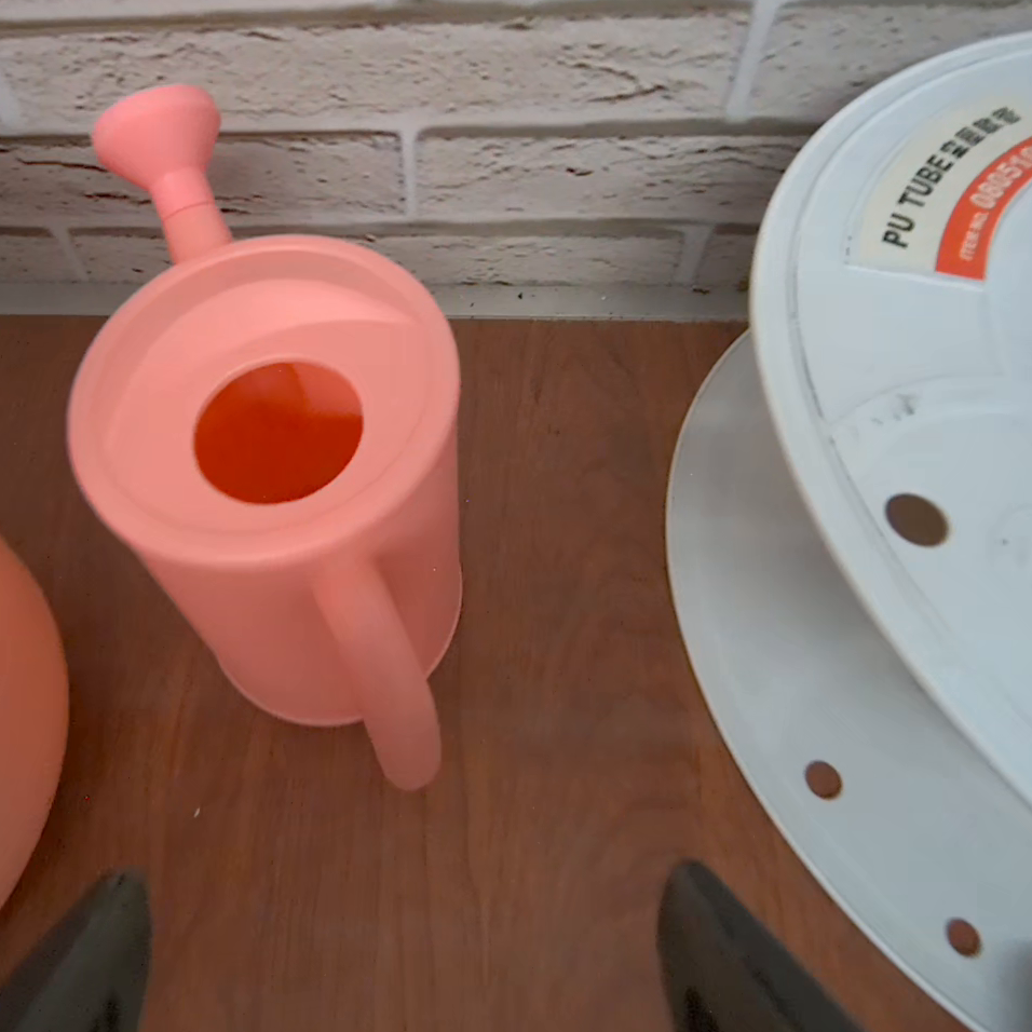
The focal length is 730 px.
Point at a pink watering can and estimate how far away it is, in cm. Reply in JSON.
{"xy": [269, 380], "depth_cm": 18.7}
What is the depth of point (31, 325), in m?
0.355
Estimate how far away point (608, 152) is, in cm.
30.2
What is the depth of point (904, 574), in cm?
16.1
